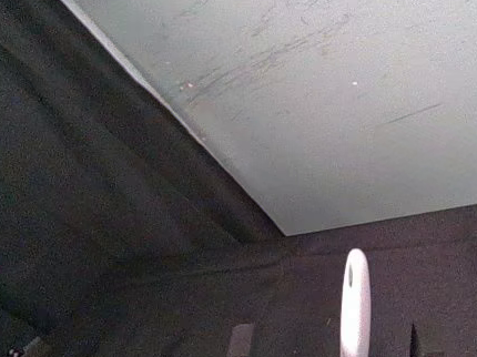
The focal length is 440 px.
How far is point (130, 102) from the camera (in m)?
0.907
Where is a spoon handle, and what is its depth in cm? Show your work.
Position in the image: (354, 319)
Edges: (340, 338), (369, 338)
Apparent size = 369 − 340 = 29 px
Physical size ≈ 1.2 cm
Distance = focal length × physical size / apparent size = 440 × 1.2 / 29 = 18.2 cm
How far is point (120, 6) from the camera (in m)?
0.812
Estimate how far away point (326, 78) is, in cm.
74.8
